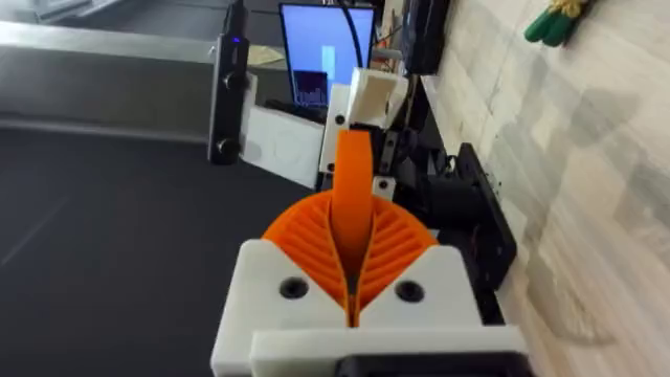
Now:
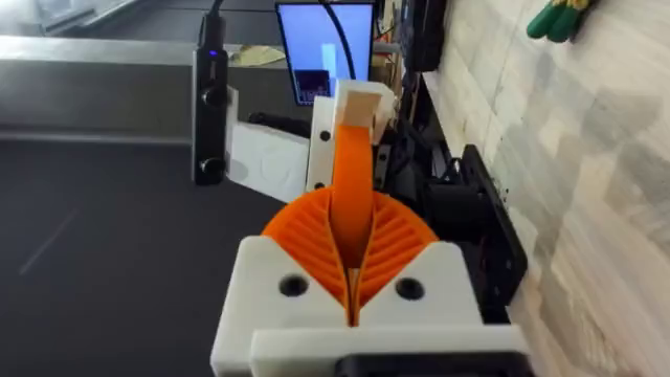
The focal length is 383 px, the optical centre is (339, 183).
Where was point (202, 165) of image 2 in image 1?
[219, 146]
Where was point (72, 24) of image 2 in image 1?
[68, 14]
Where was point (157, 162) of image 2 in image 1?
[149, 157]
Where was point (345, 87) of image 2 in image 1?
[365, 72]
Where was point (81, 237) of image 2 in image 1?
[68, 228]
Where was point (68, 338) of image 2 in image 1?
[50, 330]
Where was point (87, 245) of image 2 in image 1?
[74, 236]
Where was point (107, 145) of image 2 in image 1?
[99, 137]
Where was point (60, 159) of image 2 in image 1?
[50, 149]
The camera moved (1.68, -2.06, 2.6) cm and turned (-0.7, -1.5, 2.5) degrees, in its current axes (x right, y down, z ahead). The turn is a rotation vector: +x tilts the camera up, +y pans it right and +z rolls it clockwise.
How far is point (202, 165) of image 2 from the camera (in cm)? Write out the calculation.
Same point in image 1: (219, 146)
Lens distortion: small
Without the rotation = (219, 146) rotated by (0.7, 1.5, -2.5) degrees = (228, 147)
Disparity in x = 228 - 202 = 26 px
Pixels from centre = 228 - 339 = -111 px
Depth = (focal length * move right - pixels from centre * move ahead) / disparity = (383 * 1.68 - (-111) * 2.6) / 26 = (643.44 - (-288.6)) / 26 = 932.04 / 26 = 35.8 cm
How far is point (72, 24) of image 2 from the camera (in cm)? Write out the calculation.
Same point in image 1: (68, 14)
Lens distortion: small
Without the rotation = (68, 14) rotated by (0.7, 1.5, -2.5) degrees = (74, 23)
Disparity in x = 74 - 72 = 2 px, too small to triangulate
Depth by eye ≈ 478.2 cm
